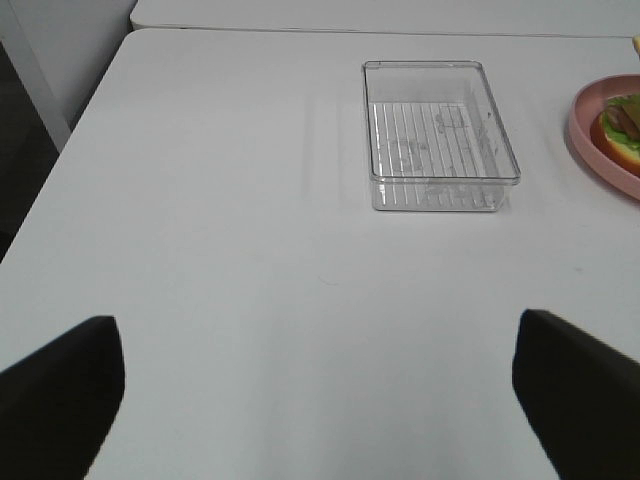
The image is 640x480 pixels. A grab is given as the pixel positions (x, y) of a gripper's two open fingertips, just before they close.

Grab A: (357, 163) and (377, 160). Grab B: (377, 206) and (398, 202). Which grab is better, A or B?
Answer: A

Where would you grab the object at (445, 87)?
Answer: [[460, 134], [510, 125]]

